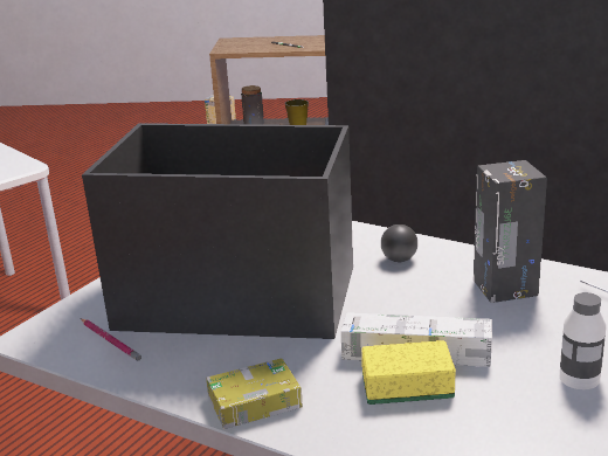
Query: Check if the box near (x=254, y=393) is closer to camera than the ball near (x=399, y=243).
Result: Yes.
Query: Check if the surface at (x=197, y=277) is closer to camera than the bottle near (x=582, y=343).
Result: No.
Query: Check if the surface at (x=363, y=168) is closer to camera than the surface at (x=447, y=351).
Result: No.
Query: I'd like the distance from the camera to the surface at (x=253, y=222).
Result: Around 105.4 cm.
